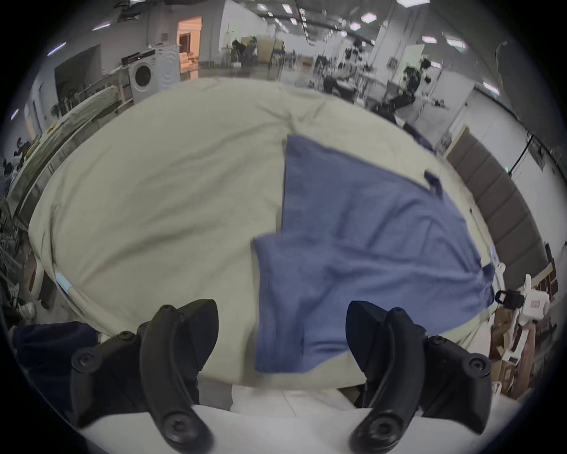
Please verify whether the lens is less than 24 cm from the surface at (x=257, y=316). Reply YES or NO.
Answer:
YES.
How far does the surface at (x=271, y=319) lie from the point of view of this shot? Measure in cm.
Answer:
Roughly 14.4 cm.
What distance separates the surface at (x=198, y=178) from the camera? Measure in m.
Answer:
Roughly 0.216 m.
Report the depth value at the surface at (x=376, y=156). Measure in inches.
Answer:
Roughly 15.1 in.
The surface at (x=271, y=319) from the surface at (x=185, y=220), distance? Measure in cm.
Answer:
Roughly 14.7 cm.
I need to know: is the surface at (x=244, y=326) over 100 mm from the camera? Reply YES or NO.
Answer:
YES.
